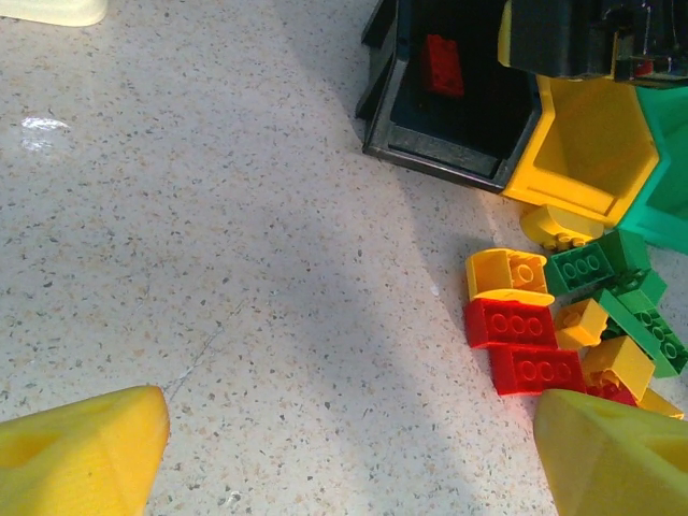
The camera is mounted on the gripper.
Operator: Would a person carrying the yellow brick at (617, 357) over to the red lego at (441, 65) have to move it toward the right or the left side of the photo?
Robot: left
Operator: With this view, which vertical direction should the gripper go to line up with the red lego at (441, 65)?
Robot: up
Operator: the move from the red lego at (441, 65) to the yellow bin at (588, 158) in camera left/right, up/down, forward/back? [centimetres]
Robot: right by 14.7 cm, down by 8.0 cm and forward by 2.1 cm
